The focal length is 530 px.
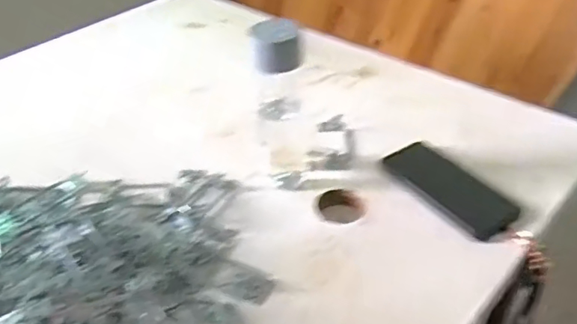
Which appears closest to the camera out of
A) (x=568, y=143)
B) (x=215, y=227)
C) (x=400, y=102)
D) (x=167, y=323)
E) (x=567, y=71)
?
(x=167, y=323)

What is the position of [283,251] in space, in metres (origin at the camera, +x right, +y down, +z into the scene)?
(-0.006, 0.095, 0.561)

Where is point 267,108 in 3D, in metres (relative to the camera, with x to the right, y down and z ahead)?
(-0.024, -0.062, 0.606)

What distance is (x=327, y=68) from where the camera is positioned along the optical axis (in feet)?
2.713

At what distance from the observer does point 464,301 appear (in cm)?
49.8

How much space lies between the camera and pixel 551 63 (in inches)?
52.66

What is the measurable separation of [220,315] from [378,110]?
0.409m

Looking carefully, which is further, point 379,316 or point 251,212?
point 251,212

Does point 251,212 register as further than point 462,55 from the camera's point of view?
No

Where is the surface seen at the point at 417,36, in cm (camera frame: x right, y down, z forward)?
(35.8, -35.0, 147.2)

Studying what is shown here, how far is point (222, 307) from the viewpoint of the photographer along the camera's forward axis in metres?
0.507

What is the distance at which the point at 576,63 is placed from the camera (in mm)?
1311

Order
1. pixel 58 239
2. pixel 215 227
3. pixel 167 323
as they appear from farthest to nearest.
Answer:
pixel 215 227, pixel 58 239, pixel 167 323

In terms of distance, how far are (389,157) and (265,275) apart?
0.770 ft

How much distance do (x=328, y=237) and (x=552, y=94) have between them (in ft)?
3.431

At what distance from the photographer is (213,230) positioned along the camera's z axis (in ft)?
1.938

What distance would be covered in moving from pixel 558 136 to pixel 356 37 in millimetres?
916

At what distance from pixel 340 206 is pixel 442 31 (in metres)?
0.989

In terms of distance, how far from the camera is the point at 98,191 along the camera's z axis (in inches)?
25.59

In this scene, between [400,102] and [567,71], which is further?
[567,71]

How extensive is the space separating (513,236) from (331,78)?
1.237 feet

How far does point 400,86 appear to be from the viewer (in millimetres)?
822

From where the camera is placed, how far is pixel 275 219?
602 mm
